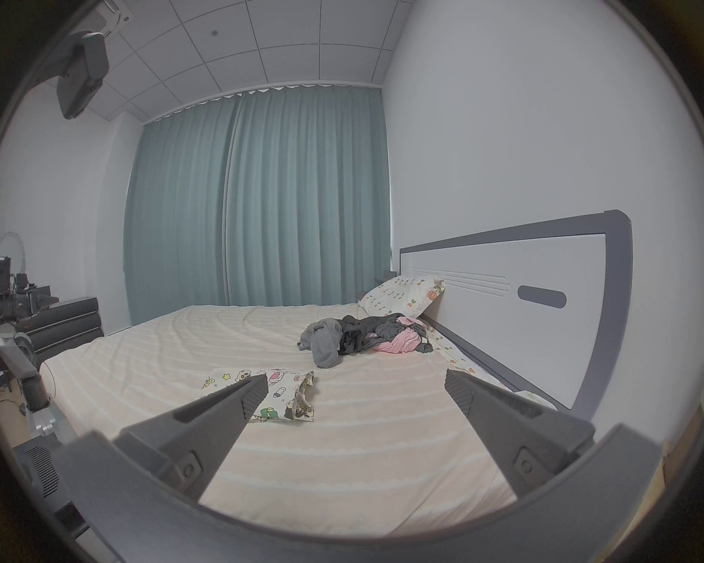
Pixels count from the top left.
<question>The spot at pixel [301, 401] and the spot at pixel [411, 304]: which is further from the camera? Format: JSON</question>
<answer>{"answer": "spot at pixel [411, 304]"}</answer>
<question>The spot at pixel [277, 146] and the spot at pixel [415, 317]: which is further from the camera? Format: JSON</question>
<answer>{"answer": "spot at pixel [277, 146]"}</answer>
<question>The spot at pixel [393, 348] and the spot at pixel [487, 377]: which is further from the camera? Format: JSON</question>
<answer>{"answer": "spot at pixel [393, 348]"}</answer>
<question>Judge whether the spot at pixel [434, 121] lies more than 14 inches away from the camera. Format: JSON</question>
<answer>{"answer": true}</answer>
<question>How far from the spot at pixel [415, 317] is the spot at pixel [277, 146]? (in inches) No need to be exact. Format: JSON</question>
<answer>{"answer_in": 81}</answer>
